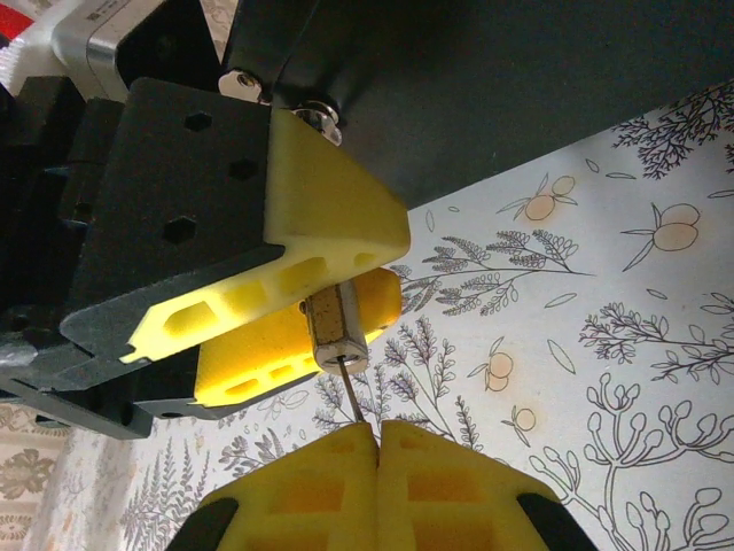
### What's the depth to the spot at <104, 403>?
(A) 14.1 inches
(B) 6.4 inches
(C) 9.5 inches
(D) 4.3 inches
D

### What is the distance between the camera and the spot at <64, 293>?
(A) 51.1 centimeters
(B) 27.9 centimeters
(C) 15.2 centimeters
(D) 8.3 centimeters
D

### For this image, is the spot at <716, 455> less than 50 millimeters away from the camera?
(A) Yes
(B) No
B

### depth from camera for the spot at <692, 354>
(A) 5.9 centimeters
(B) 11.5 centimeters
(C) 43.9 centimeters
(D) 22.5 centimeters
B

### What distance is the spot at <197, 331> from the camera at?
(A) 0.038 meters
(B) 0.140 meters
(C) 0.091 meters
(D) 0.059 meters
C

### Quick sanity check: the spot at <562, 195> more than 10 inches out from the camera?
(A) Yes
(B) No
B

